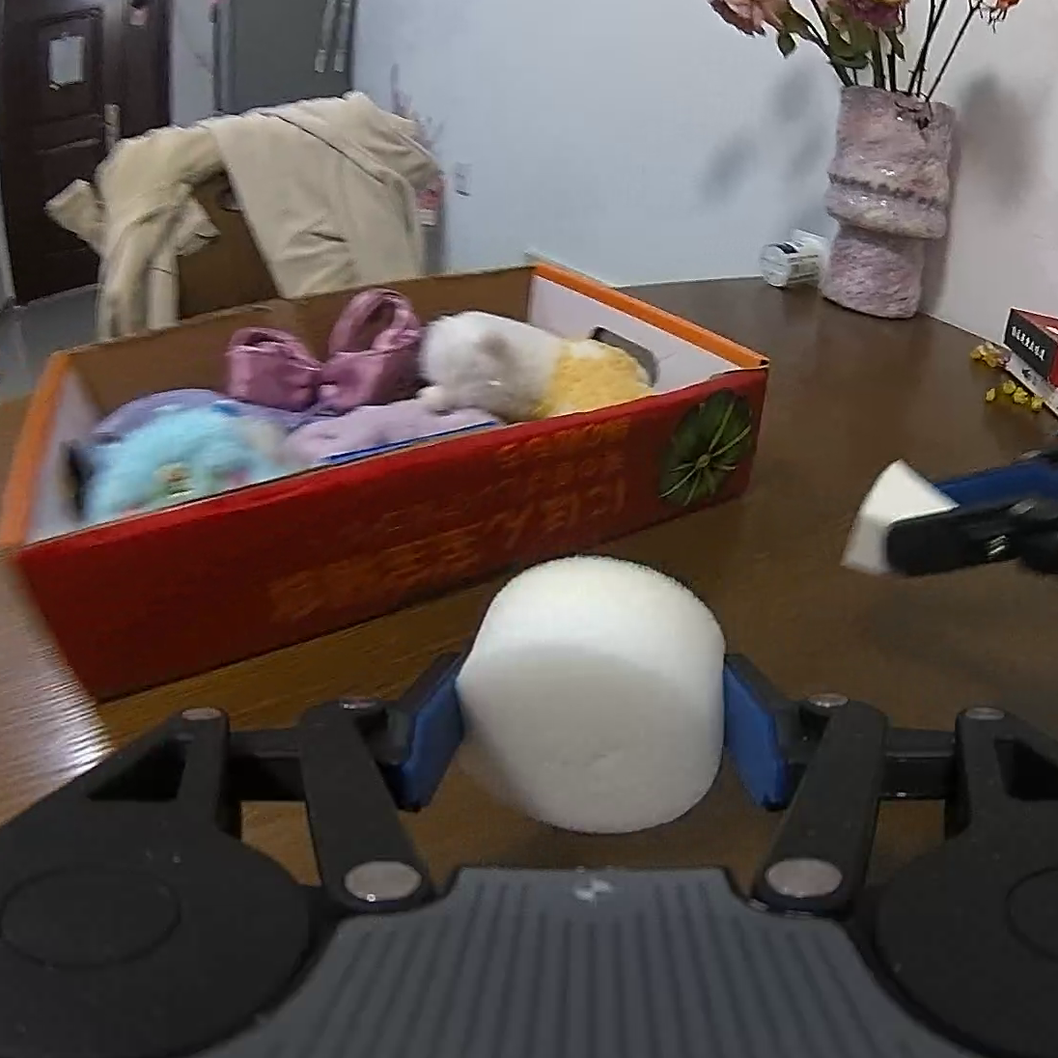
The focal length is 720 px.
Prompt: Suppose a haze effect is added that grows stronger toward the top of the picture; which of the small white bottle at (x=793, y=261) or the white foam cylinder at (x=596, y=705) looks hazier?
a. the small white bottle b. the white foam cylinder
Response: a.

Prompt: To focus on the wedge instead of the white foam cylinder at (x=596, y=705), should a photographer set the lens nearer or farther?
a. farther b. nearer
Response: a.

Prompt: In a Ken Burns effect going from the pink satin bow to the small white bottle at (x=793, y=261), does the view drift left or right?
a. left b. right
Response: b.

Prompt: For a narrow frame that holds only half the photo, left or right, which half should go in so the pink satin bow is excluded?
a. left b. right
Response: b.

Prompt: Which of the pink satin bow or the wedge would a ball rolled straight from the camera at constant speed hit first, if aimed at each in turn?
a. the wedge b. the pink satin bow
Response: a.

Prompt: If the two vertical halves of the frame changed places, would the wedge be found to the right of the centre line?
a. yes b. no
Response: b.

